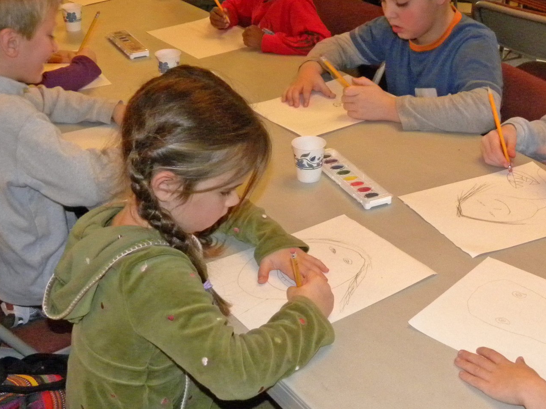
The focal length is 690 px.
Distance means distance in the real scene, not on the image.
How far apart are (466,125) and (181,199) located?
0.90 m

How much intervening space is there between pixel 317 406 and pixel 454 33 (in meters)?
1.33

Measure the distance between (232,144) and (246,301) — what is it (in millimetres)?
260

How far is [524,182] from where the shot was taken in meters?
1.39

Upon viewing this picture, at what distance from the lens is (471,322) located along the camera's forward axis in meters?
1.00

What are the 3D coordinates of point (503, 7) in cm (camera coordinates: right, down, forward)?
(87, -74, 253)

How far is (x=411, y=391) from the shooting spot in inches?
34.5

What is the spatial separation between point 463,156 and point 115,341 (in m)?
0.90

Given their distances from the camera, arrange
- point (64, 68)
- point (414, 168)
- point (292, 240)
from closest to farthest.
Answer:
point (292, 240) < point (414, 168) < point (64, 68)

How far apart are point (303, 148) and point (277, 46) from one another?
3.09 ft

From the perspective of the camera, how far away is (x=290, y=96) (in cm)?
184

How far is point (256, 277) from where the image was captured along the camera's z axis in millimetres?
1135

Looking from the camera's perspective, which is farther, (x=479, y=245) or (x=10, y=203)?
(x=10, y=203)

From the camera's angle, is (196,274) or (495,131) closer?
(196,274)

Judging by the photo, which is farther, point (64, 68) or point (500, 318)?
point (64, 68)

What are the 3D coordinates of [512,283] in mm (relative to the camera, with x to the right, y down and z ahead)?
(383, 127, 1074)

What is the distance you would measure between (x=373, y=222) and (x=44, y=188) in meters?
0.67

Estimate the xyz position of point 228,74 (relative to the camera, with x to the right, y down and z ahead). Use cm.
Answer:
(-13, -39, 207)

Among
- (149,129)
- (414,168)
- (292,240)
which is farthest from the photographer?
(414,168)

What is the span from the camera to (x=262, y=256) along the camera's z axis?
3.75 ft

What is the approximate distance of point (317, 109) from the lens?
1.81 metres

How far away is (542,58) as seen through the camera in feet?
8.45

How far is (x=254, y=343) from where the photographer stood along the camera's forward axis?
907 mm
